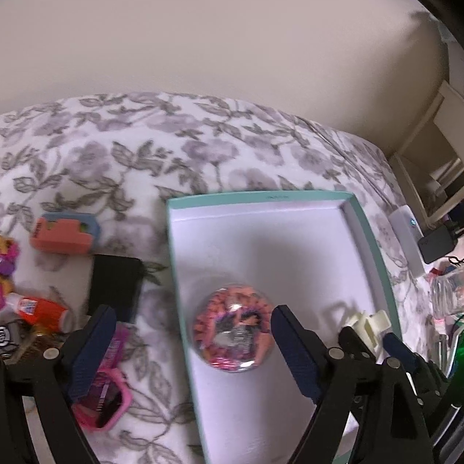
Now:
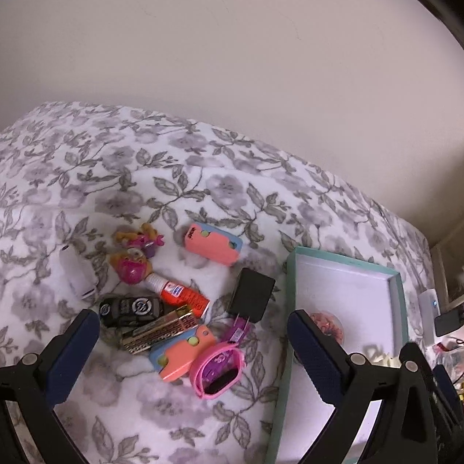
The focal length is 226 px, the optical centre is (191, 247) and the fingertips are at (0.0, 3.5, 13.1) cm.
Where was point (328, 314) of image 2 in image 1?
[242, 287]
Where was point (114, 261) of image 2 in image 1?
out of view
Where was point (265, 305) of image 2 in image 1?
[132, 297]
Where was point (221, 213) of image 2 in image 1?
[80, 191]
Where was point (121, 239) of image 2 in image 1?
out of view
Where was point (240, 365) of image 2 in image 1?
[122, 386]
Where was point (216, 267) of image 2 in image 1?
[77, 262]
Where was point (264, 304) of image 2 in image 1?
[129, 295]
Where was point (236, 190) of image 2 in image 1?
[98, 156]
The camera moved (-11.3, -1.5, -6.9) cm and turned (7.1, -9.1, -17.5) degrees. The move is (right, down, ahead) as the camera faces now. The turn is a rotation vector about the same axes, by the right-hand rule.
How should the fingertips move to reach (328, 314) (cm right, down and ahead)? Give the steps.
Match in image 1: (242, 287)
Lens distortion: too large to triangulate
Depth: about 23.0 cm
Right of the camera: about 16.7 cm
Down from the camera: about 8.1 cm
From the fingertips = (right, down, depth) - fingertips = (16.7, 8.1, 23.0) - (0.0, 3.5, 13.1) = (16.7, 4.6, 9.9) cm
Between the fingers? no
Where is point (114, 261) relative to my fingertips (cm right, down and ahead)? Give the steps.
Match in image 1: out of view, so can't triangulate
Depth: about 24.3 cm
Right of the camera: about -8.7 cm
Down from the camera: about 1.6 cm
From the fingertips = (right, down, depth) - fingertips = (-8.7, 1.6, 24.3) - (0.0, 3.5, 13.1) = (-8.7, -1.9, 11.2) cm
Between the fingers? no
